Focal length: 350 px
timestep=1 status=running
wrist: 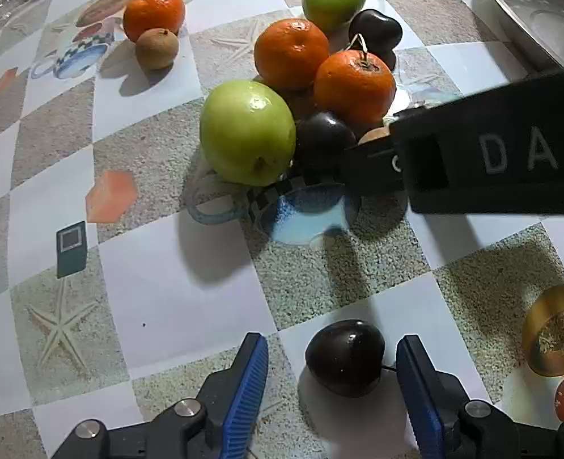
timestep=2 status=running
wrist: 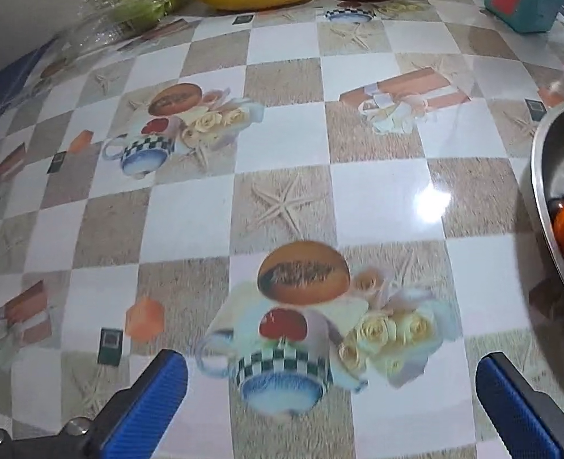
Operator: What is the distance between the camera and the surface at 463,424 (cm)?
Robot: 14.7
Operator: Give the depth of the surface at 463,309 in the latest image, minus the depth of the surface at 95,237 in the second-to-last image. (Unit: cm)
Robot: 2.7
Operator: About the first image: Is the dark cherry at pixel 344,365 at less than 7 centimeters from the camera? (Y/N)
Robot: N.
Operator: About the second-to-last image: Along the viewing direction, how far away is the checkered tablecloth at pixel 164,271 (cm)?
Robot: 14.0
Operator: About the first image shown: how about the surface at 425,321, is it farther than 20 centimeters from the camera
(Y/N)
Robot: N.
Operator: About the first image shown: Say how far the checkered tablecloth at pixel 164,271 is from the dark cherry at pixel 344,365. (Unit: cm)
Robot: 8.2
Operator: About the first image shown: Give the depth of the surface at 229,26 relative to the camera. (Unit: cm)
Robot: 19.3
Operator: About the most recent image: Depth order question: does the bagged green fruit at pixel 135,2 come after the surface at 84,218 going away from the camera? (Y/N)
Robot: Y.
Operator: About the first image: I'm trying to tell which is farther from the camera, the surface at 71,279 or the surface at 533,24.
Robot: surface at 533,24
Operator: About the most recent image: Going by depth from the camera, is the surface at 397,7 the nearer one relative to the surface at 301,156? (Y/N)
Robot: N.
